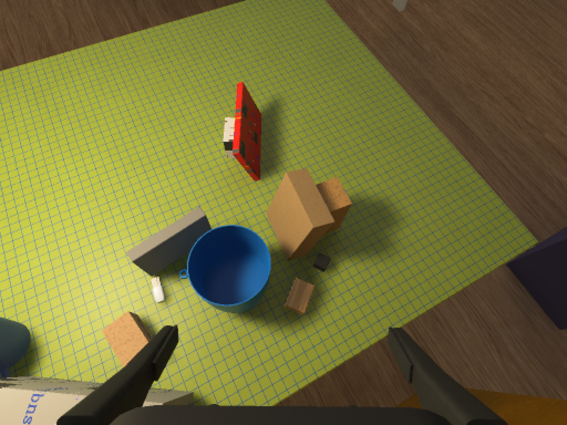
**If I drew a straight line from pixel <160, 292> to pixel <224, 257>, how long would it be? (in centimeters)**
10.9cm.

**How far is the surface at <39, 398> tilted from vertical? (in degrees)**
90°.

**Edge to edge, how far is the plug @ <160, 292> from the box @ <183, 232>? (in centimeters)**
0.7cm.

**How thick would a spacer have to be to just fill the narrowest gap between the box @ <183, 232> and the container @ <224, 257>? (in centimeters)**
2.8cm.

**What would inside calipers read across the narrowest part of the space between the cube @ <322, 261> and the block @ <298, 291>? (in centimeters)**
3.1cm.

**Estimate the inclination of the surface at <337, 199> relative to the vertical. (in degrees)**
90°.

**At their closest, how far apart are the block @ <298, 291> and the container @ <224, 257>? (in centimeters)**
3.3cm.

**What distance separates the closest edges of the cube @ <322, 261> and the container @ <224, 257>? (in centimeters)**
7.2cm.

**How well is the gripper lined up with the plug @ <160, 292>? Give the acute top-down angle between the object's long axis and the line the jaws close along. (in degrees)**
67°.

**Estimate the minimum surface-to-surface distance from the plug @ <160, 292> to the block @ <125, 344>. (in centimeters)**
3.2cm.

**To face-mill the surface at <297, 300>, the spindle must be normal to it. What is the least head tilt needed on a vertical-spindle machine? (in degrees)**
0°.

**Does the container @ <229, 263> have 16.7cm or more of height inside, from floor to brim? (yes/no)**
No.

